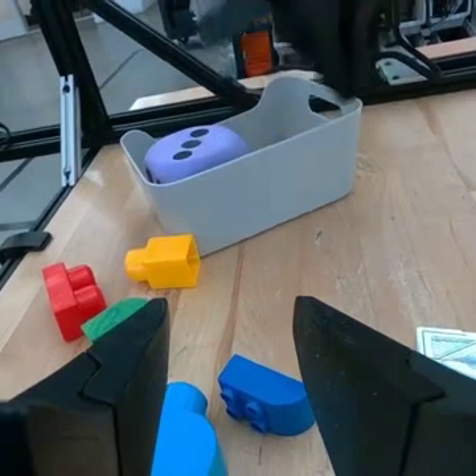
(1) Horizontally speaking, is the yellow block @ [163, 259] between the red block @ [70, 298] and the left edge of the image?
[1] yes
[2] no
Solution: [2] no
(2) A gripper sweeps horizontally across the image from the right edge to the left edge. Which does it pass first, the yellow block @ [163, 259] or the red block @ [70, 298]?
[1] the red block
[2] the yellow block
Solution: [2] the yellow block
(3) Scanning upward from the bottom edge of the image, which of the red block @ [70, 298] or the purple die @ [189, 152] do you hit last?
[1] the purple die
[2] the red block
Solution: [1] the purple die
